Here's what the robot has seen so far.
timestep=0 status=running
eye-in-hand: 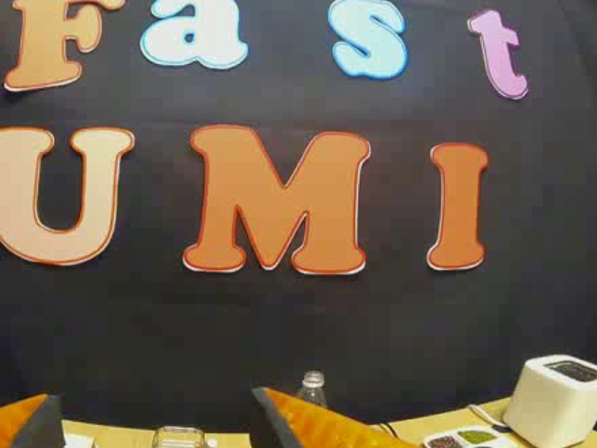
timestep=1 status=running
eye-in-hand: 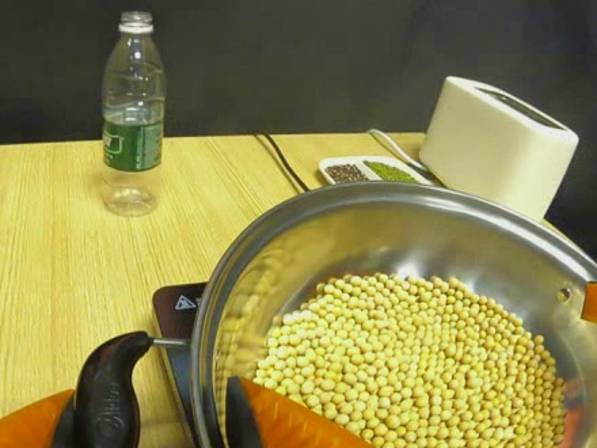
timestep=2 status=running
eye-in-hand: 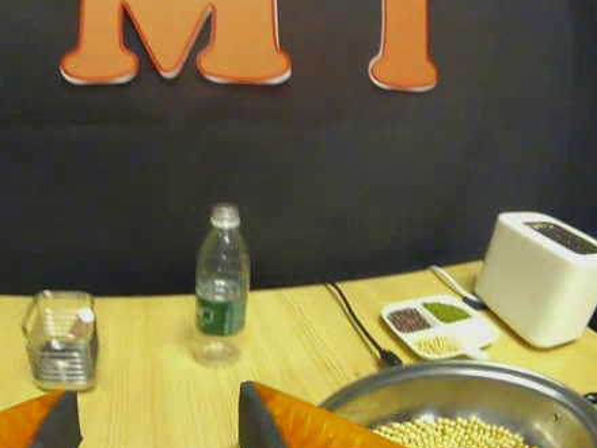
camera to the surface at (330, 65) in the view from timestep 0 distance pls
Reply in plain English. The camera is separated from the surface at (330, 65) in the view from timestep 0 by 90.4 centimeters.
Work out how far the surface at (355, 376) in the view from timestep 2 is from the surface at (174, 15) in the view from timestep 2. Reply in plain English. The direct distance between the surface at (355, 376) in the view from timestep 2 and the surface at (174, 15) in the view from timestep 2 works out to 64.2 centimeters.
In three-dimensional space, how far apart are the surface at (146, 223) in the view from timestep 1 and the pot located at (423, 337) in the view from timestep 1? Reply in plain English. Measured in 3D, the distance from the surface at (146, 223) in the view from timestep 1 to the pot located at (423, 337) in the view from timestep 1 is 30.2 centimeters.
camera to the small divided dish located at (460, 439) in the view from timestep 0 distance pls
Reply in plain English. Seen from the camera, the small divided dish located at (460, 439) in the view from timestep 0 lies at a depth of 72.0 centimeters.
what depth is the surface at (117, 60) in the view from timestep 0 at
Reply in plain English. From the lens, the surface at (117, 60) in the view from timestep 0 is about 80.4 centimeters away.
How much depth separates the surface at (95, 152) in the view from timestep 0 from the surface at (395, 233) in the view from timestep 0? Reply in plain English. The camera's distance to the surface at (395, 233) in the view from timestep 0 is greater than its distance to the surface at (95, 152) in the view from timestep 0 by 13.5 centimeters.
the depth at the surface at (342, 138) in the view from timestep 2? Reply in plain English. In camera coordinates, the surface at (342, 138) in the view from timestep 2 has a depth of 76.9 centimeters.
